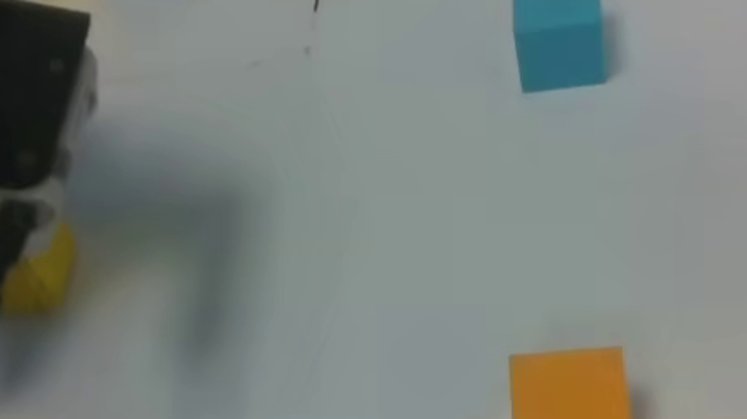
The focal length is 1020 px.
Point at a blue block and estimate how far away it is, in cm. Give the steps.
Location: (556, 0)
Endpoints: (516, 33), (602, 23)
Size in pixels = sqrt((602 - 516)**2 + (33 - 23)**2) = 87 px
True size ~ 3.8 cm
Distance from the camera = focal length * true size / size in pixels = 1020 * 3.8 / 87 = 44.6 cm
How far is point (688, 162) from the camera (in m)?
0.452
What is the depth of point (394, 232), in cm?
46.6
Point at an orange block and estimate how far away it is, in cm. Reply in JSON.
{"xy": [568, 396], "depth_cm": 35.9}
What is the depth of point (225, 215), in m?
0.497
